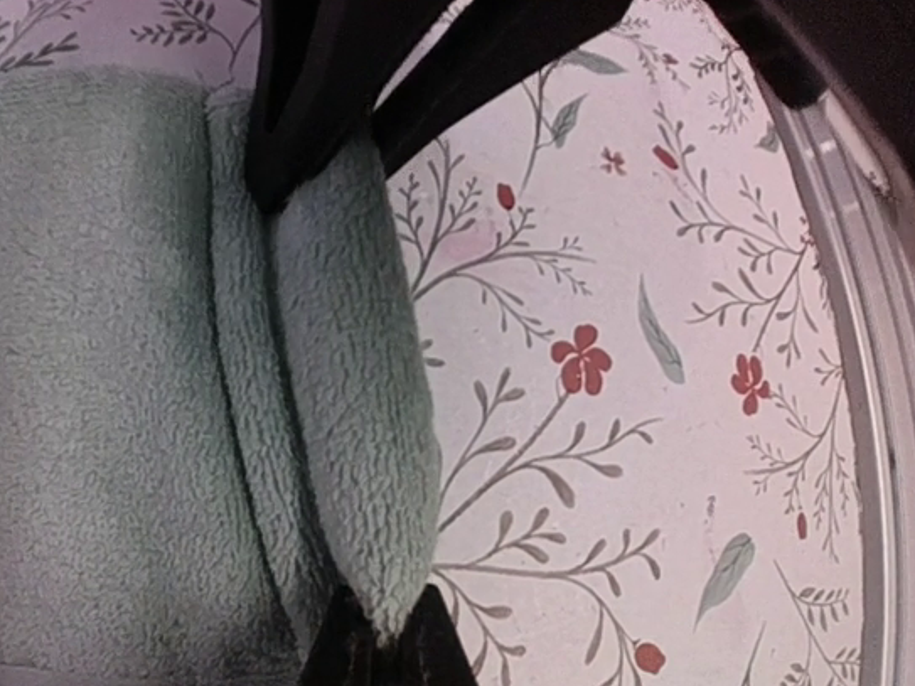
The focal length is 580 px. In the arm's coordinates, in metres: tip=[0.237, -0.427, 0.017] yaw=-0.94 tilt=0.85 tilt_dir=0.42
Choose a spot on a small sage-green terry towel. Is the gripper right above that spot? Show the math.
Small sage-green terry towel: at (142, 408)
Going straight down, the gripper lands at: (387, 607)
Error right in the image ≈ -0.046 m
Error up in the image ≈ 0.034 m
Image right, in the arm's axes = (cos(yaw), sin(yaw)) = (cos(-0.94), sin(-0.94)) = (0.590, -0.808)
Image up, in the arm's axes = (-sin(yaw), cos(yaw)) = (0.808, 0.590)
Move = error right × image right + error up × image up = -0.046 × (0.590, -0.808) + 0.034 × (0.808, 0.590) = (0.000, 0.057) m
Goal = tip + move = (0.237, -0.427) + (0.000, 0.057) = (0.237, -0.370) m
Length of the move = √(0.000² + 0.057²) = 0.057 m
Lined up (within 0.02 m)? 0.057 ≥ 0.02, so no
